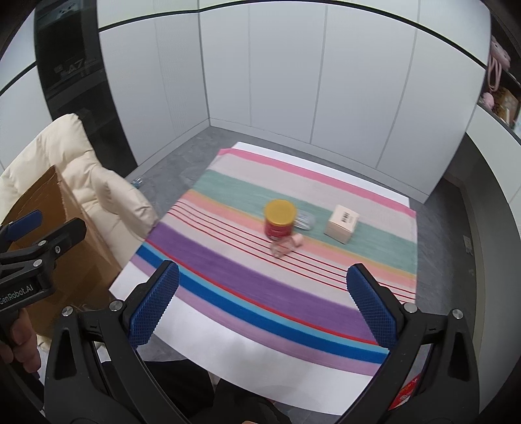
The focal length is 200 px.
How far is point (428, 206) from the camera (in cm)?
102.0
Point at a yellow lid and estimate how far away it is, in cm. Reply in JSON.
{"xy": [279, 219], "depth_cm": 33.6}
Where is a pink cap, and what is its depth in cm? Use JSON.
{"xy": [297, 239], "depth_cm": 35.5}
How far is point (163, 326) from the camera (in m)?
0.262
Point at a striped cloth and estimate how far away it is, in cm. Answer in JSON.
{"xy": [227, 261], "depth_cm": 34.8}
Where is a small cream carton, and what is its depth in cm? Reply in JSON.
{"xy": [342, 223], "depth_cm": 34.9}
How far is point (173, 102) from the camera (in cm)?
117.1
